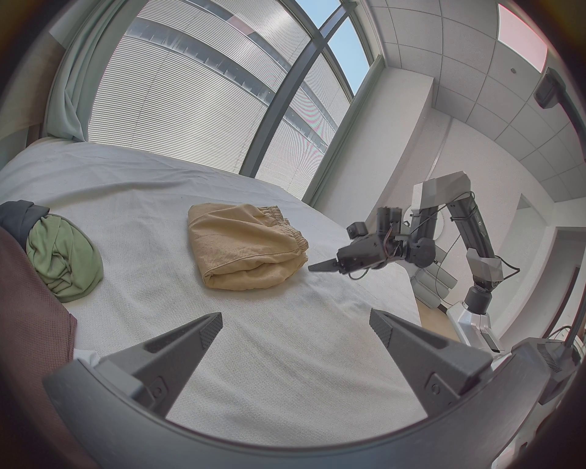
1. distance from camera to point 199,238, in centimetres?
24.2
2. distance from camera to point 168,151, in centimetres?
82.2
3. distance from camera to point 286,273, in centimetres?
29.1
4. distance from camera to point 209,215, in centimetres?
28.8
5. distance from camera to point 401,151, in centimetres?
160.9
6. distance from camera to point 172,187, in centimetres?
40.8
